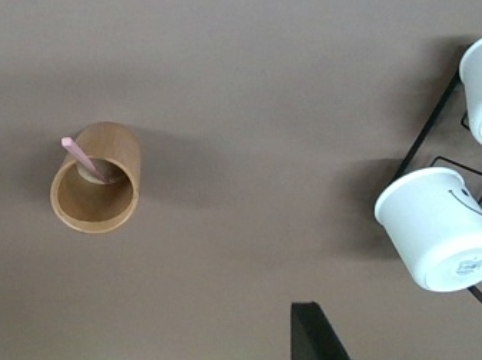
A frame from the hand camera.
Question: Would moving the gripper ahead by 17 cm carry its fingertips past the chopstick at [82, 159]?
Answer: no

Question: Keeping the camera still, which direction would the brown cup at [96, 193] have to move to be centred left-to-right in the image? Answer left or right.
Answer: right

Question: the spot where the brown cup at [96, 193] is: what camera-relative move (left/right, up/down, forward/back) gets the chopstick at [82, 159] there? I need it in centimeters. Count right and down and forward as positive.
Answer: [0.1, 4.6, 9.5]

